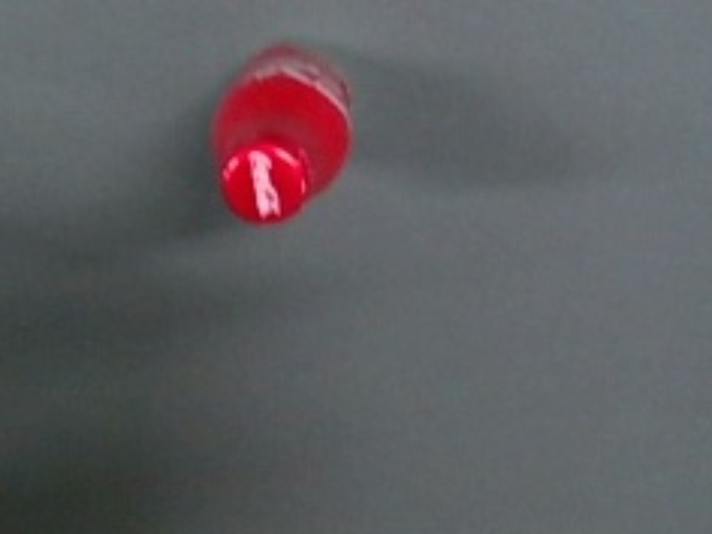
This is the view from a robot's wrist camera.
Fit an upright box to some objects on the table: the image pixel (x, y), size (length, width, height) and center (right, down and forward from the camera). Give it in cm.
1. red bottle: [282, 134]; [4.7, 3.9, 18.8]; [-2.6, -6.2, 46.0] cm

